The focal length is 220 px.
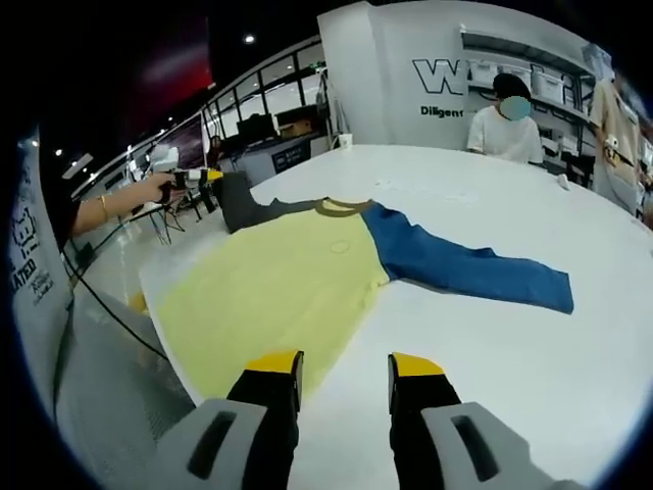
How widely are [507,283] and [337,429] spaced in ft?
0.880

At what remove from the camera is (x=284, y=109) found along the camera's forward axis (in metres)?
3.329

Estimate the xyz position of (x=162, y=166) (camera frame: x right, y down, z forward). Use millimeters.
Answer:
(-395, -198, 334)

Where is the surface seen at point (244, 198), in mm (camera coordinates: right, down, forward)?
(-235, -142, 493)

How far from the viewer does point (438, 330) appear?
20.9 centimetres

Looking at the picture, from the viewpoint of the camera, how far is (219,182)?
1.514 feet

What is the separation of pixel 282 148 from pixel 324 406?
2416mm

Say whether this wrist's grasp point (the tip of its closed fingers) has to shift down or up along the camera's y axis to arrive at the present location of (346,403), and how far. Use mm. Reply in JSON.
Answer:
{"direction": "down", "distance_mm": 83}

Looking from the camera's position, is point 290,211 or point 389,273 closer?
point 389,273

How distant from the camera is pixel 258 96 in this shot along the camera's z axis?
132.71 inches

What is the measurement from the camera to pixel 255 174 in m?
2.287

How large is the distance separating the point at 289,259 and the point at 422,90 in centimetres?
266.5

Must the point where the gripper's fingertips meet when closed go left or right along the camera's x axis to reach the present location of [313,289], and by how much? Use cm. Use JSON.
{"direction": "left", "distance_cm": 4.4}

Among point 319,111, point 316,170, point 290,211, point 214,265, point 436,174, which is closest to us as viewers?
point 214,265

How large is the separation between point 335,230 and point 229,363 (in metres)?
0.285

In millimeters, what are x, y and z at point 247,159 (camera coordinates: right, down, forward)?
(-1064, -1117, 2194)

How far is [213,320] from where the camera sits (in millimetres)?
266

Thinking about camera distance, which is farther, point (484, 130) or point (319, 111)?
point (319, 111)

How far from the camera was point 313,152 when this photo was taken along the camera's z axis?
2.403 meters

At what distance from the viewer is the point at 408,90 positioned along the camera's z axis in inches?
75.48

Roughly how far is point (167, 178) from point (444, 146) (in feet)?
8.795

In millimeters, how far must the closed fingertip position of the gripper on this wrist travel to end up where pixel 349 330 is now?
106

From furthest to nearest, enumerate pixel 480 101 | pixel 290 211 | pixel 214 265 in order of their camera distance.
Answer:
pixel 480 101
pixel 290 211
pixel 214 265

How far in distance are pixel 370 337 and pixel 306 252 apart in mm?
185

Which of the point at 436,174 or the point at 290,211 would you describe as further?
the point at 436,174

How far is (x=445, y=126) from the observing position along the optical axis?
6.472ft

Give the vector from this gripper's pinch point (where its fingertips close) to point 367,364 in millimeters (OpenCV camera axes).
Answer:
(18, 55, 68)
